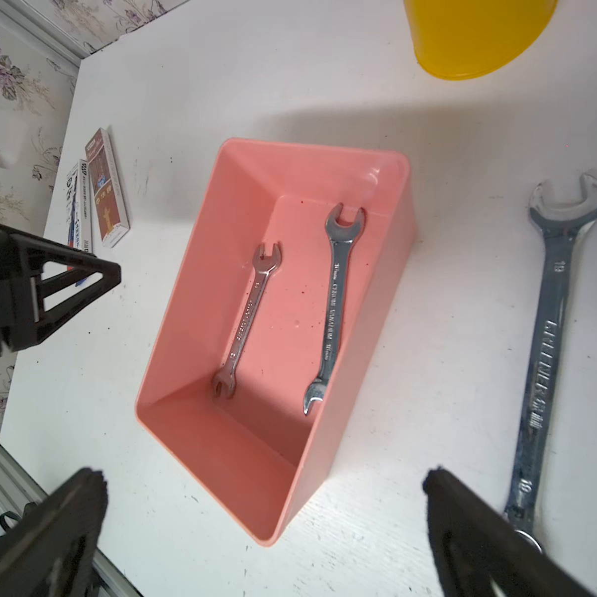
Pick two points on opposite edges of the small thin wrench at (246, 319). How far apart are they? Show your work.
Real size ≈ 13.8 cm
Edges: (221, 396), (267, 257)
Size in pixels = √((267 - 221)² + (396 - 257)²) = 146 px
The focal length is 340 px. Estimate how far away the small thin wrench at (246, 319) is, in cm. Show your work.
Distance = focal length × real size / size in pixels = 340 × 13.8 / 146 = 32.1 cm
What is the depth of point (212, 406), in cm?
33.7
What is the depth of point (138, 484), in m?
0.39
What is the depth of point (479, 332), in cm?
22.7
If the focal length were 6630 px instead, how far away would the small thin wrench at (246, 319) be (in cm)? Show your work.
Distance = focal length × real size / size in pixels = 6630 × 13.8 / 146 = 626.7 cm
